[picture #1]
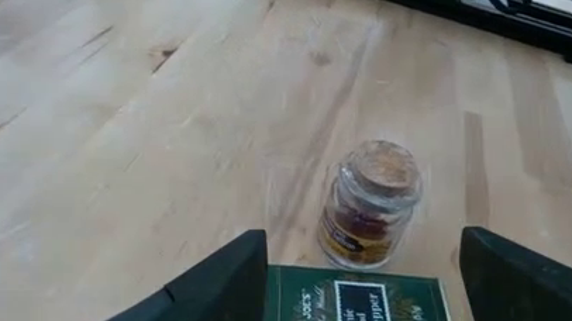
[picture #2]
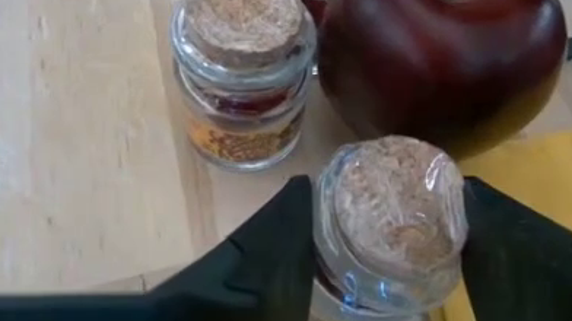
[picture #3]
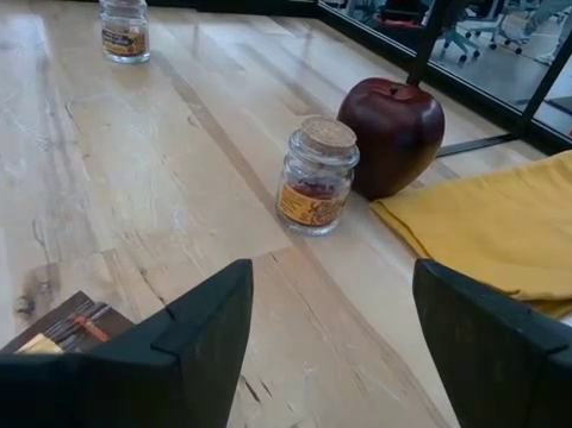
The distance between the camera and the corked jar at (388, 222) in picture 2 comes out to 0.094 metres.
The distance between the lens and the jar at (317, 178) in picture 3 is 0.204 metres.
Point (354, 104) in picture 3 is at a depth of 0.232 metres.
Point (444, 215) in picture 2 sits 0.094 metres from the camera.
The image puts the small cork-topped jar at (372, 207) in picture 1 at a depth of 0.196 metres.
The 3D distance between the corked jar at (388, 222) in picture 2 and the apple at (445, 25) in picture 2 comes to 0.050 metres.
